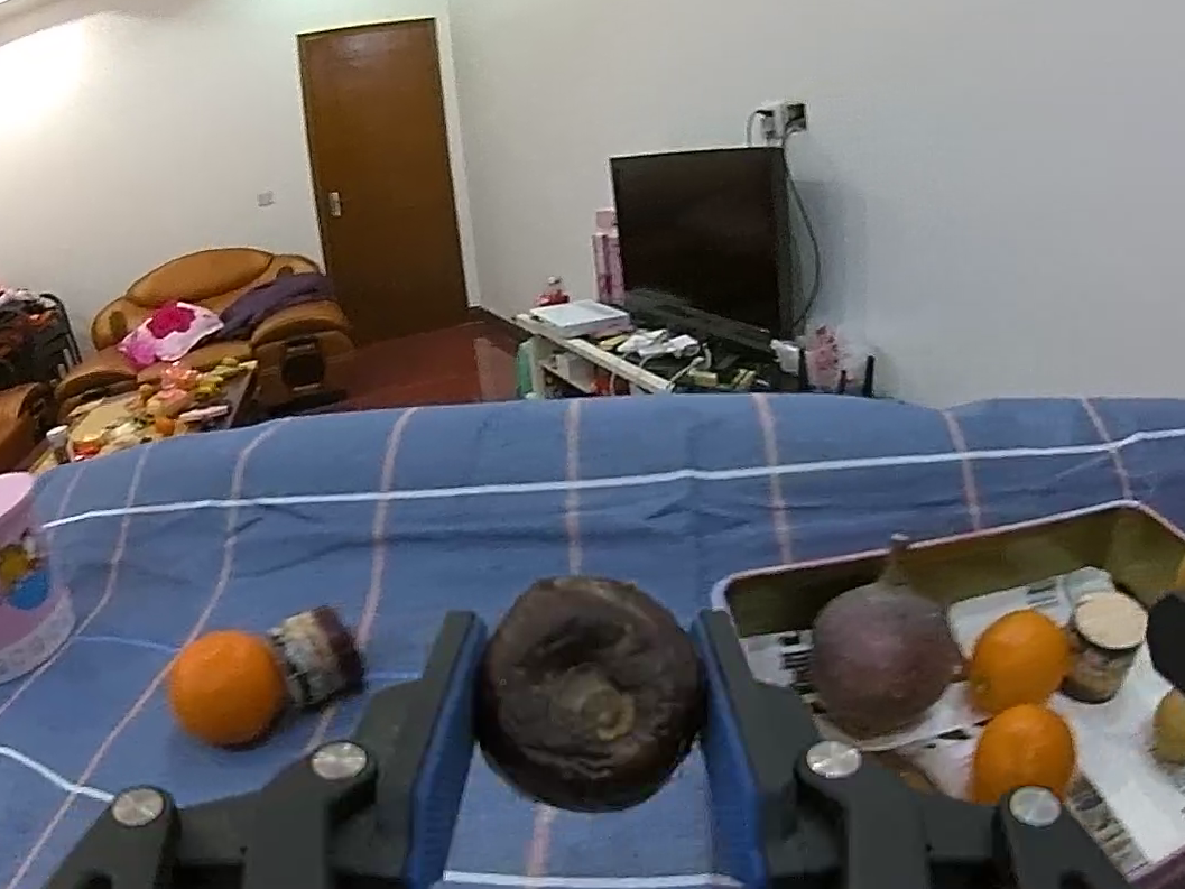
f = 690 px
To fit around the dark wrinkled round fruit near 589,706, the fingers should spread 3.5 cm.
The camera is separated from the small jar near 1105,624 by 18.7 cm.
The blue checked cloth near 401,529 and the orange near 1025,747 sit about 26.3 cm from each other.
